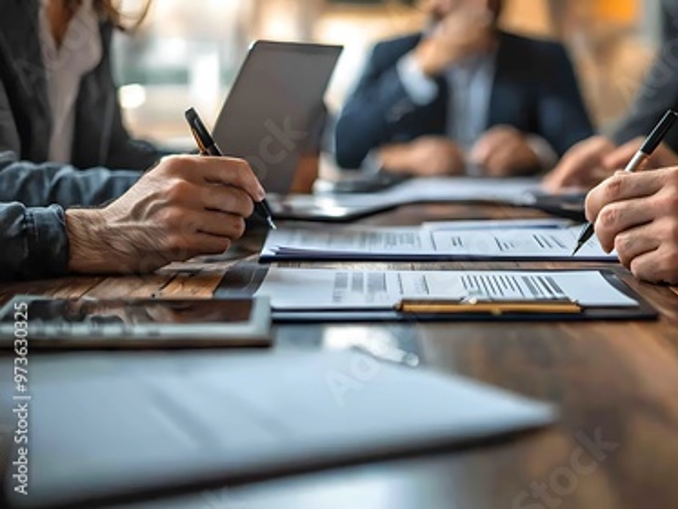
Query: Work out how far the black clipboard located at (478, 309) is from the camera's viewpoint. Reply in plain English.
Result: 907 mm or so.
Query: Guess how far the black pen located at (637, 164) is from the lens. Reply in plain English.
Result: The camera is 1115 mm from the black pen located at (637, 164).
Query: How long would a straight line from the black pen located at (637, 164) to the black clipboard located at (478, 309) be? Reply in plain English.
Result: Just about 258 mm.
Query: Camera-to-paper with chart located at (431, 286) range? Reply in plain English.
Result: Around 974 mm.
Query: Which has more distance from the camera: the surface at (88, 137) or the surface at (242, 119)? Reply in plain English.
Result: The surface at (88, 137) is further away.
Query: Tell me the distance from the camera to the surface at (604, 215). Reply in plain English.
Result: I'd say 1032 mm.
